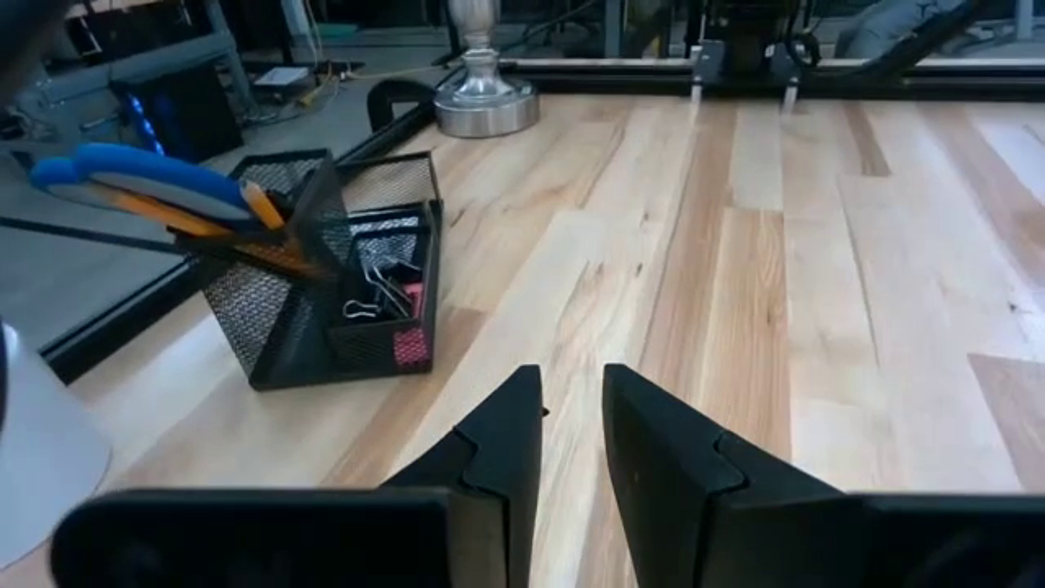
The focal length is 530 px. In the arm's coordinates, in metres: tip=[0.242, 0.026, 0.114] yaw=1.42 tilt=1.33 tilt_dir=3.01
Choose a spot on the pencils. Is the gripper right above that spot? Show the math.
Pencils: at (266, 209)
Where the gripper would land: below the picture
Gap right in the picture ≈ -0.121 m
Gap up in the picture ≈ 0.124 m
Picture right, in the arm's axes = (cos(yaw), sin(yaw)) = (cos(1.42), sin(1.42)) = (0.150, 0.989)
Picture up, in the arm's axes = (-sin(yaw), cos(yaw)) = (-0.989, 0.150)
Move = gap right × picture right + gap up × picture up = -0.121 × (0.150, 0.989) + 0.124 × (-0.989, 0.150) = (-0.141, -0.101) m
New position = tip + move = (0.242, 0.026) + (-0.141, -0.101) = (0.101, -0.075) m
Distance to move = √((-0.141)² + (-0.101)²) = 0.173 m
Lined up (within 0.02 m)? 0.173 ≥ 0.02, so no
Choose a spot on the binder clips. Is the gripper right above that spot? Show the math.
Binder clips: at (376, 293)
Where the gripper would land: below the picture
Gap right in the picture ≈ -0.113 m
Gap up in the picture ≈ 0.202 m
Picture right, in the arm's axes = (cos(yaw), sin(yaw)) = (cos(1.42), sin(1.42)) = (0.150, 0.989)
Picture up, in the arm's axes = (-sin(yaw), cos(yaw)) = (-0.989, 0.150)
Move = gap right × picture right + gap up × picture up = -0.113 × (0.150, 0.989) + 0.202 × (-0.989, 0.150) = (-0.217, -0.081) m
New position = tip + move = (0.242, 0.026) + (-0.217, -0.081) = (0.025, -0.055) m
Distance to move = √((-0.217)² + (-0.081)²) = 0.232 m
Lined up (within 0.02 m)? 0.232 ≥ 0.02, so no
